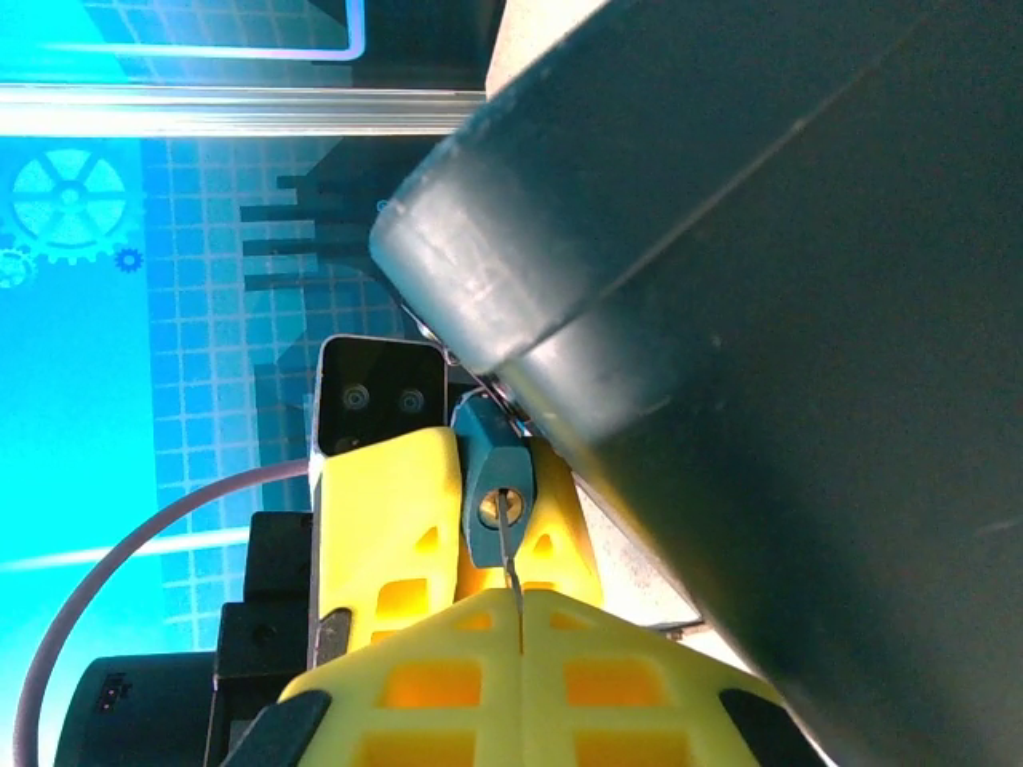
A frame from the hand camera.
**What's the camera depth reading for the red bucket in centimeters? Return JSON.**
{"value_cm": null}

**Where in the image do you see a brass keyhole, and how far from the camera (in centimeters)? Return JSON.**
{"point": [499, 505], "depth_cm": 11.1}

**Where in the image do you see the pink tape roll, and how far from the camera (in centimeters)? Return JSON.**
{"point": null, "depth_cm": null}

